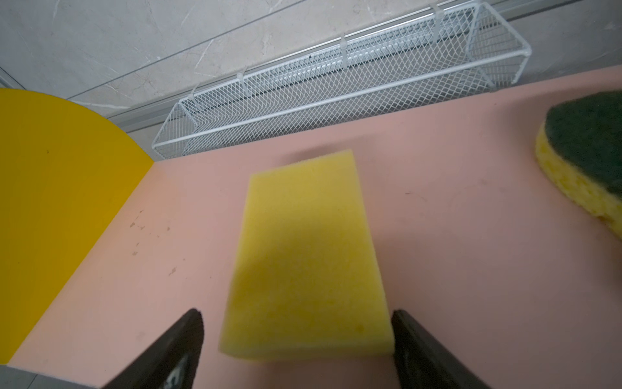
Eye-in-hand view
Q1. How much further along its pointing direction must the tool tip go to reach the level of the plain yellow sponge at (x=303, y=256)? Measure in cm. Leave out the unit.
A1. 1.3

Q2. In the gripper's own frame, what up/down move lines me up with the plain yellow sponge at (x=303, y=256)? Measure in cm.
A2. up 2.1

